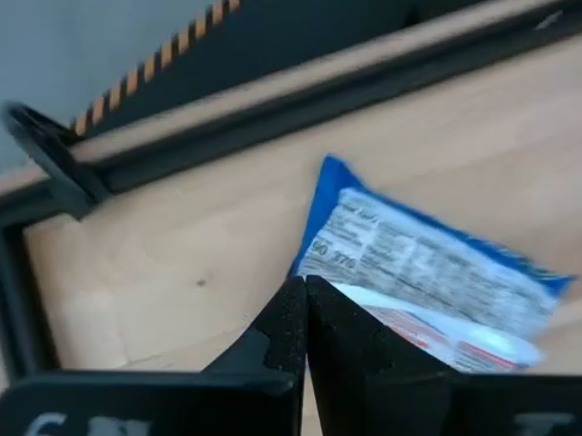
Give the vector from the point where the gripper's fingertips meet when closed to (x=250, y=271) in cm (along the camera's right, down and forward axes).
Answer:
(-2.7, 1.2, 12.4)

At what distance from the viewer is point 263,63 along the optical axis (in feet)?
0.84

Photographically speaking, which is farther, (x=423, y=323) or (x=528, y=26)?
(x=528, y=26)

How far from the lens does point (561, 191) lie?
24.5 centimetres

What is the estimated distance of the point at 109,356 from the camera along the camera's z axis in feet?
0.74

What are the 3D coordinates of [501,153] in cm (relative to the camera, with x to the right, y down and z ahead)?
(12.8, -3.9, 24.7)

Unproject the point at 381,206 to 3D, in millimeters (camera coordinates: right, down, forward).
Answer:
(48, -6, 213)

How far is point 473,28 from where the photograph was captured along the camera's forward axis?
244 millimetres

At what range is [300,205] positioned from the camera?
0.783 ft

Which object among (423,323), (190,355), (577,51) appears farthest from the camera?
(577,51)

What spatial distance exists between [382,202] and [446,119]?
77 millimetres

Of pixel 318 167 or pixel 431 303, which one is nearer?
pixel 431 303

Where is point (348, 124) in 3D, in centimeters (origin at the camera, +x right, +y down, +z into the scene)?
(3.5, -5.8, 24.4)

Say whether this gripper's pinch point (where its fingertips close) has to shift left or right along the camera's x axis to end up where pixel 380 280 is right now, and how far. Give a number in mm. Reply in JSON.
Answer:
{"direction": "right", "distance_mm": 42}

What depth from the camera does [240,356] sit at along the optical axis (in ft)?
0.20

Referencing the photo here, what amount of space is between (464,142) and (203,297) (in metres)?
0.18

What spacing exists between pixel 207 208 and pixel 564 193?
21.5cm

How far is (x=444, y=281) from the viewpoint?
0.20 m

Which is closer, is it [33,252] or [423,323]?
[423,323]

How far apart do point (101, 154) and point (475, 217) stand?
22.7 cm

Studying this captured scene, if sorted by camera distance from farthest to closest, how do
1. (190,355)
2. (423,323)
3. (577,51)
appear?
(577,51) → (190,355) → (423,323)

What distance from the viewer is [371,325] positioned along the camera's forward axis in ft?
0.25

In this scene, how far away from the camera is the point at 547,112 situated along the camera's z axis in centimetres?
25.0

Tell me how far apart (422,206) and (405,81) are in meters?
0.07

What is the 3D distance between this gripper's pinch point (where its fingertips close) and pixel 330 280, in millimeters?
96

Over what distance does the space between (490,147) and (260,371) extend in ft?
0.78

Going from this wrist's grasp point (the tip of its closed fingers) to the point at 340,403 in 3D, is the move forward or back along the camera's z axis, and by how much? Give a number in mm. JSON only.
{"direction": "back", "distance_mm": 39}
